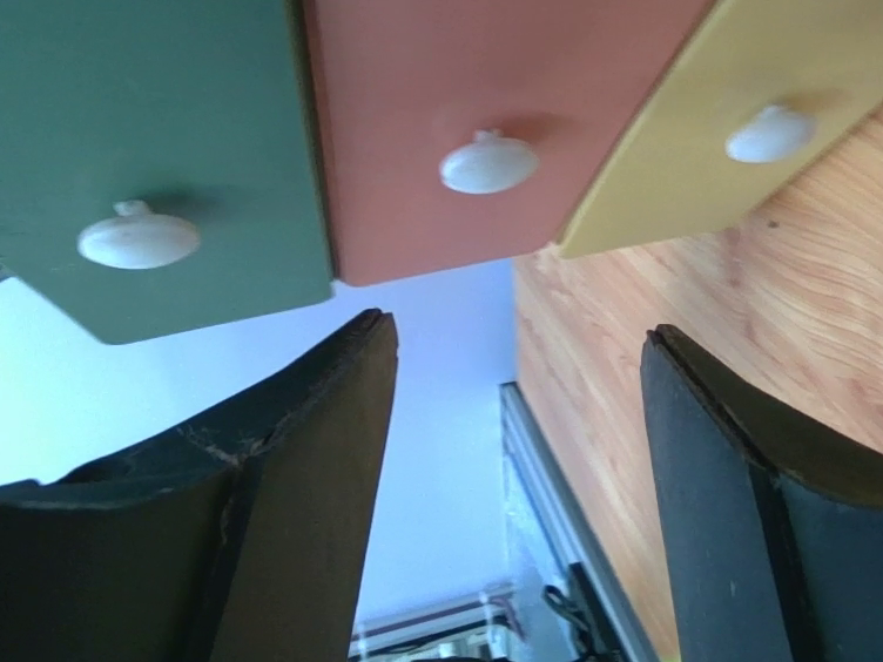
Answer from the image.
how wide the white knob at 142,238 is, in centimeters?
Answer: 1.4 centimeters
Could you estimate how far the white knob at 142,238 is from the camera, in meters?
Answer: 0.149 meters
